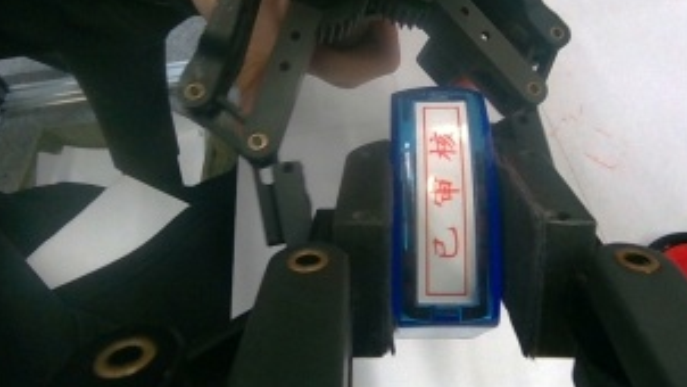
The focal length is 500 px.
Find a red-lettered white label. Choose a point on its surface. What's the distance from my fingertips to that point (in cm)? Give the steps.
Where the fingertips would meet: pixel (435, 192), depth ≈ 11.2 cm
Red-lettered white label: pixel (442, 158), depth ≈ 9.2 cm
Forward = object depth - fingertip depth = 9.2 - 11.2 = -2.0 cm
Right of the fingertips ≈ 0.0 cm
Down from the fingertips ≈ -0.8 cm
Total distance = √(forward² + right² + down²) = √((-2.0)² + 0.0² + (-0.8)²) = 2.2 cm
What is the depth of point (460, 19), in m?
0.16
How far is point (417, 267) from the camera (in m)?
0.09
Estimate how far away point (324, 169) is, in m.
0.30
